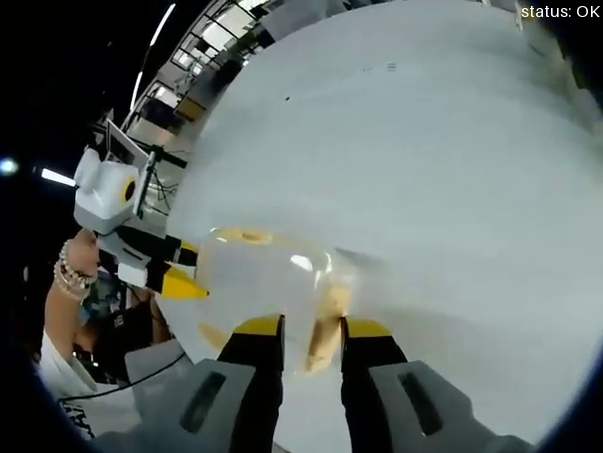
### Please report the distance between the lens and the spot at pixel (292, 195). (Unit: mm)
256

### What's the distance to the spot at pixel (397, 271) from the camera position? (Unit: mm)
163

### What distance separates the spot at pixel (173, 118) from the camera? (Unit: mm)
3746

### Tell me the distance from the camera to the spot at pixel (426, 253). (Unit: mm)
151

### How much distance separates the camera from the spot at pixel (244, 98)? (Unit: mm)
495

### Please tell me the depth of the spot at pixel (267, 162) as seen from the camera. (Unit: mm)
310

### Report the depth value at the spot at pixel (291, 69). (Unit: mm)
394

